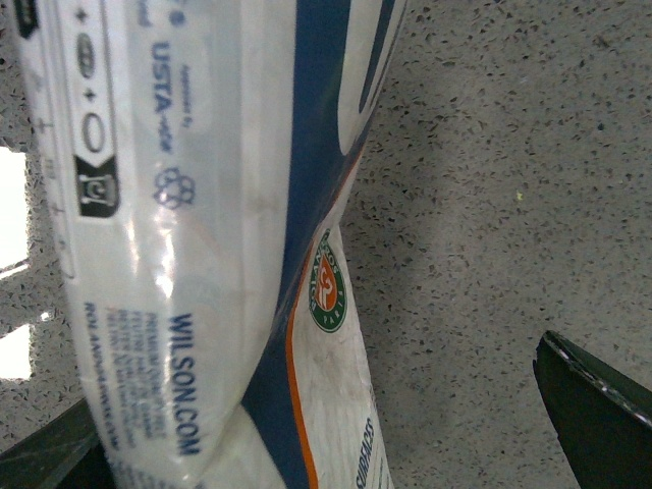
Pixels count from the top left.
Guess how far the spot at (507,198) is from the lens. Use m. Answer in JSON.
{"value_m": 0.161}
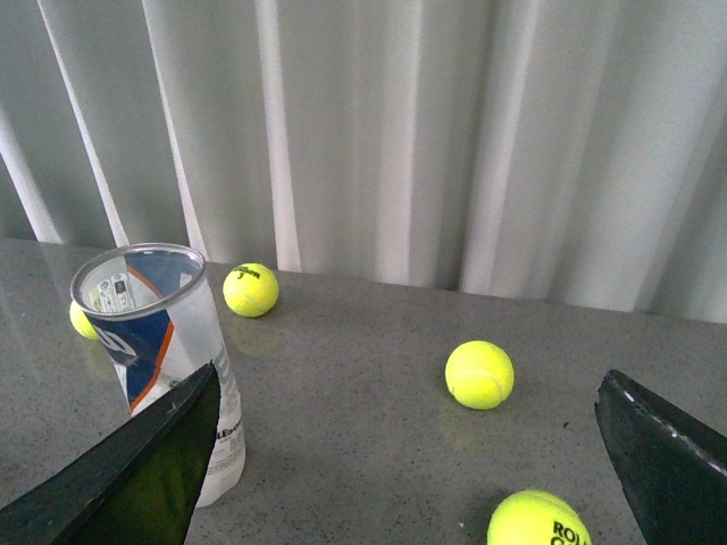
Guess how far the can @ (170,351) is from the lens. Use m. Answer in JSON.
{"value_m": 0.277}
